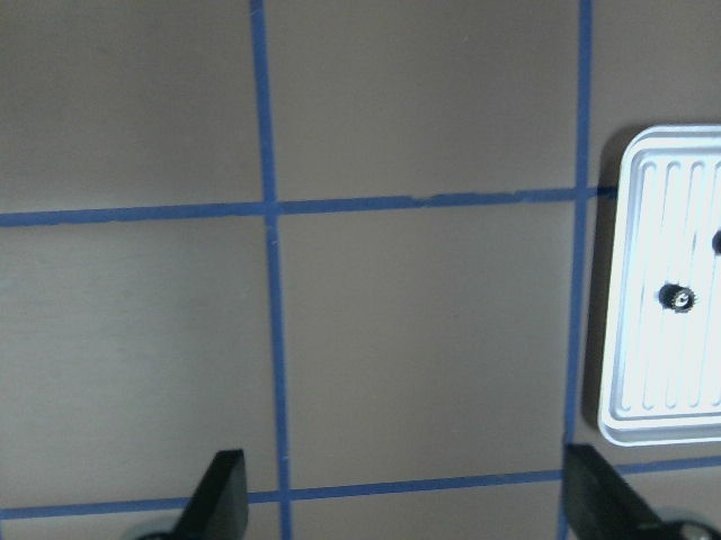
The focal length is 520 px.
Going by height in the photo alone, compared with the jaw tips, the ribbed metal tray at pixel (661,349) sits higher.
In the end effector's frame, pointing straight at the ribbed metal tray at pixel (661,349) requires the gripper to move down.
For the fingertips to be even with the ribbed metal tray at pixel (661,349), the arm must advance 0.273 meters.
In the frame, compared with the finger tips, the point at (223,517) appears lower.
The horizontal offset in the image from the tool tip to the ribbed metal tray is 0.236 meters to the right.
